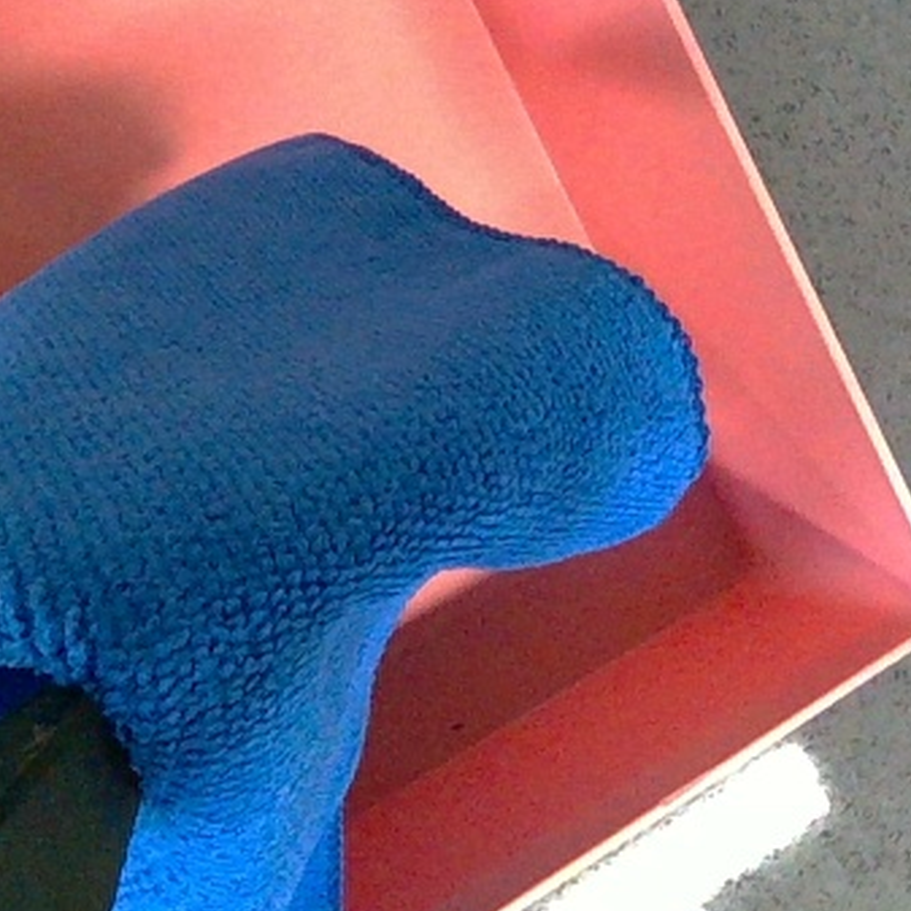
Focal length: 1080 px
### If the towel seen at (193, 552) were pushed directly away from the centre of the photo, which way would it move in the image, right or left?
[A] left
[B] right
[A] left

### From which side should air be blown at the towel seen at (193, 552) to move it toward the photo's middle, left or right?
[A] left
[B] right
[A] left

